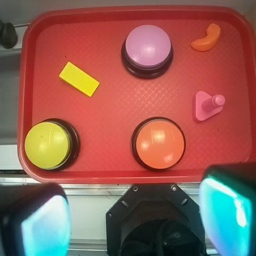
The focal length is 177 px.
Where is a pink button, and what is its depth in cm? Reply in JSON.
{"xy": [147, 49], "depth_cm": 27.2}
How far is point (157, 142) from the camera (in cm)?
25.8
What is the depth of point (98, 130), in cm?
29.5
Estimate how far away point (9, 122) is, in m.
0.299
